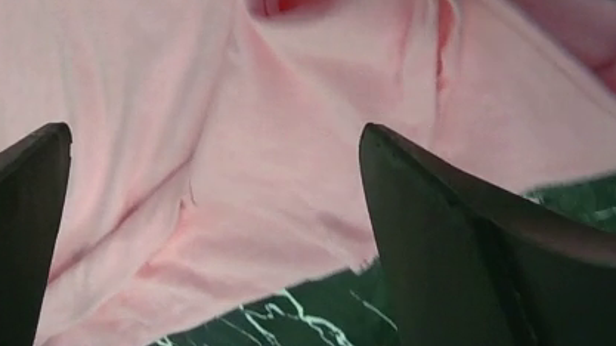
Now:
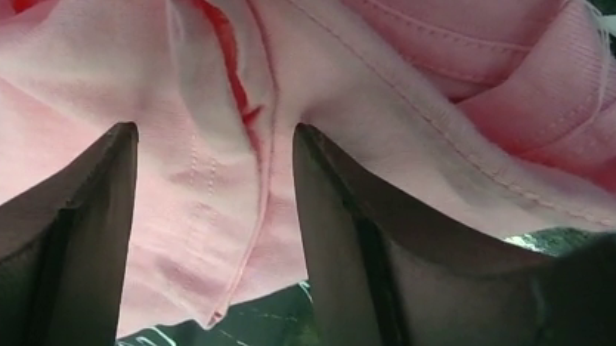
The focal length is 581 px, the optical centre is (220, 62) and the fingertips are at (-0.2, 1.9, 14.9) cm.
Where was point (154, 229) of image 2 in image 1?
[323, 188]
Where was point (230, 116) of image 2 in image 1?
[430, 86]
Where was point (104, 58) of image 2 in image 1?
[354, 41]
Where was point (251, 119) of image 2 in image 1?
[441, 89]
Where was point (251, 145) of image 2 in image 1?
[435, 108]
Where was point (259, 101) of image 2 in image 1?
[450, 77]
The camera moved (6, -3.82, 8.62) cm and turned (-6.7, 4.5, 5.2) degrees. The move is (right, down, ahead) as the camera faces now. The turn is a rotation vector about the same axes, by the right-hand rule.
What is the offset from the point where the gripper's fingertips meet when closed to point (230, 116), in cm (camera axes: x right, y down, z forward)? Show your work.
In image 1: (430, 86)
Lens distortion: small
Without the rotation = (430, 86) rotated by (6.7, -4.5, -5.2) degrees = (379, 2)
Shift in x = 379 − 230 = 149 px
Pixels from centre = 379 − 220 = 159 px
Depth = (focal length × move right − pixels from centre × move ahead) / shift = (581 × 6 − 159 × 8.62) / 149 = (3486 − 1370.58) / 149 = 2115.42 / 149 = 14.2 cm
Right of the camera = (x − centre x) × depth / focal length = (230 − 220) × 14.2 / 581 = 0.2 cm
Down from the camera = (y − centre y) × depth / focal length = (116 − 62) × 14.2 / 581 = 1.3 cm
From the fingertips = (right, down, depth) − fingertips = (0.2, 1.3, 14.2) − (-0.2, 1.9, 14.9) = (0.4, -0.6, -0.7) cm
Would the fingertips close on that exact spot? yes
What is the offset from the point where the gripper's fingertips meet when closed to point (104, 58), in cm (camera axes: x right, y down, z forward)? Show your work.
In image 1: (354, 41)
Lens distortion: small
Without the rotation = (354, 41) rotated by (6.7, -4.5, -5.2) degrees = (303, -37)
Shift in x = 303 − 104 = 199 px
Pixels from centre = 303 − 220 = 83 px
Depth = (focal length × move right − pixels from centre × move ahead) / shift = (581 × 6 − 83 × 8.62) / 199 = (3486 − 715.46) / 199 = 2770.54 / 199 = 13.9 cm
Right of the camera = (x − centre x) × depth / focal length = (104 − 220) × 13.9 / 581 = -2.8 cm
Down from the camera = (y − centre y) × depth / focal length = (58 − 62) × 13.9 / 581 = -0.1 cm
From the fingertips = (right, down, depth) − fingertips = (-2.8, -0.1, 13.9) − (-0.2, 1.9, 14.9) = (-2.6, -2.0, -1.0) cm
Would the fingertips close on that exact spot? no
